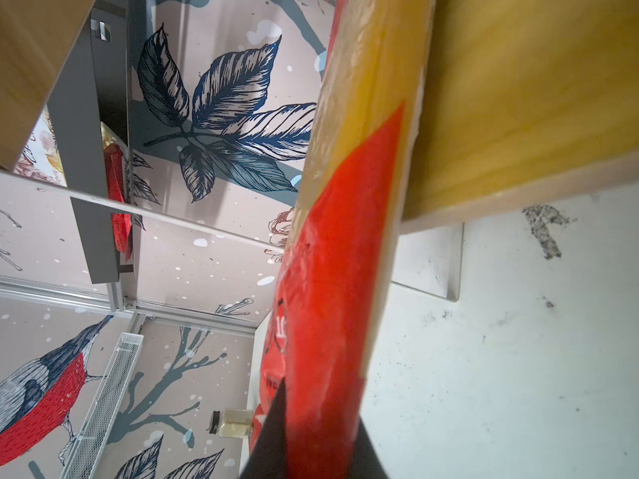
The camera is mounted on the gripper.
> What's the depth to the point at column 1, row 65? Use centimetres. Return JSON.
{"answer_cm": 11.2}
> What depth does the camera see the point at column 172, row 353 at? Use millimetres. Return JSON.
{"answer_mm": 810}
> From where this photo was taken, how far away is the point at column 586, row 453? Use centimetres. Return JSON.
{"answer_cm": 15.7}
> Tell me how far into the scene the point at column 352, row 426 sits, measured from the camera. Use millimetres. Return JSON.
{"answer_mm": 64}
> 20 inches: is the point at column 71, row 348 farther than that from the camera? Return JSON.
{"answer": true}
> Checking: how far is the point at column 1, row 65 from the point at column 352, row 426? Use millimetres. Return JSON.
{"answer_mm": 189}
